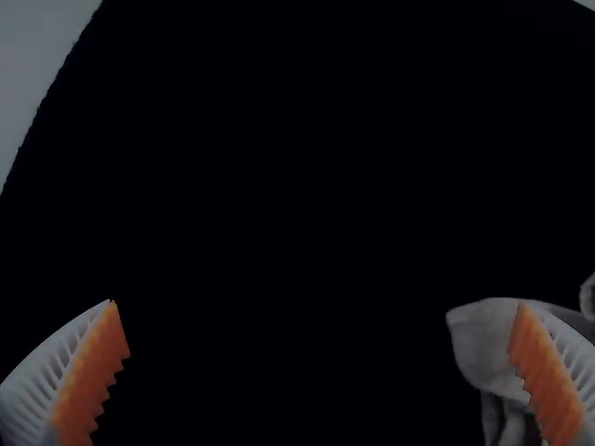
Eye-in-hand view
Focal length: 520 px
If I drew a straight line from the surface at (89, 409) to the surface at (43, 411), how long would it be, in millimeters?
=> 17
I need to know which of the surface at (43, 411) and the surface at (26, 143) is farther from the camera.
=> surface at (26, 143)
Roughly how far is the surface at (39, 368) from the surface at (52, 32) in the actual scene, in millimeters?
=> 350
